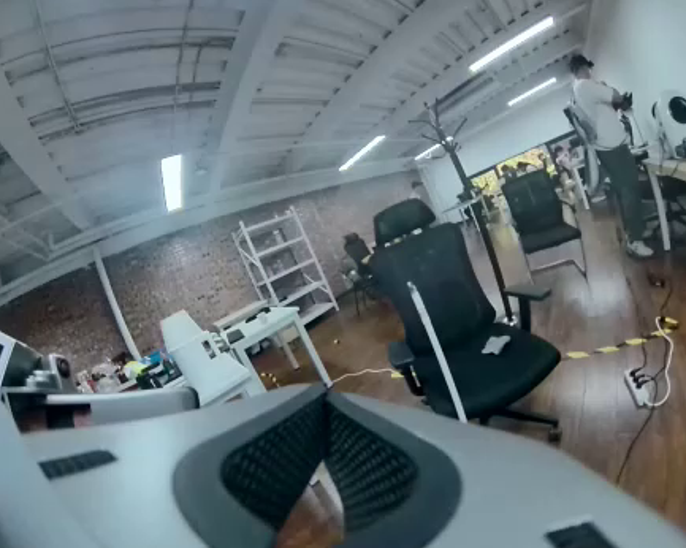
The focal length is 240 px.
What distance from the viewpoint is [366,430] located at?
7.9 centimetres

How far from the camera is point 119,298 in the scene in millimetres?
2737

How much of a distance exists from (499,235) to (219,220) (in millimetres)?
5179

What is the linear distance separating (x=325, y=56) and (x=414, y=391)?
312.8 centimetres

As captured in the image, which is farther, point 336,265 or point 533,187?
point 336,265

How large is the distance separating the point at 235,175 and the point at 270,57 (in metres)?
2.672

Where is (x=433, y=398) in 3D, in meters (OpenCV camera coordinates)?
(0.336, 0.459, 0.812)

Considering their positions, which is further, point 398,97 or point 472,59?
point 398,97

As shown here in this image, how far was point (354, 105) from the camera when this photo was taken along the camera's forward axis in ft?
9.229

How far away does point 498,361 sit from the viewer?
80.2 cm

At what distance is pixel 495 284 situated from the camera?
2475 millimetres

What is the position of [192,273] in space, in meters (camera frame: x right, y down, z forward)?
(-2.405, 0.004, 3.423)

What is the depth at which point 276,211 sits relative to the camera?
173.65 inches

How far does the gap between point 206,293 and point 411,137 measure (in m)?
5.348

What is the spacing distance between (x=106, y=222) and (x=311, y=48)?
12.031 ft

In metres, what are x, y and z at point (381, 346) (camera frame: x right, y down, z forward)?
(0.381, 0.719, 2.335)

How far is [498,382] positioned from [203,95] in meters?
3.073

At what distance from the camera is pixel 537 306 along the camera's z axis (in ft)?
5.477

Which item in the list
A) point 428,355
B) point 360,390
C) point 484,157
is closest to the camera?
point 428,355

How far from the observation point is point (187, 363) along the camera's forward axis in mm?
905

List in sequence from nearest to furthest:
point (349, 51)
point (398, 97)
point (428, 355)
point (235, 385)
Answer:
point (235, 385) < point (428, 355) < point (349, 51) < point (398, 97)

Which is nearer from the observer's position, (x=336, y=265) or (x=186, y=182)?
(x=186, y=182)

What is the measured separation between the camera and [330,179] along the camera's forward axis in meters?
5.009
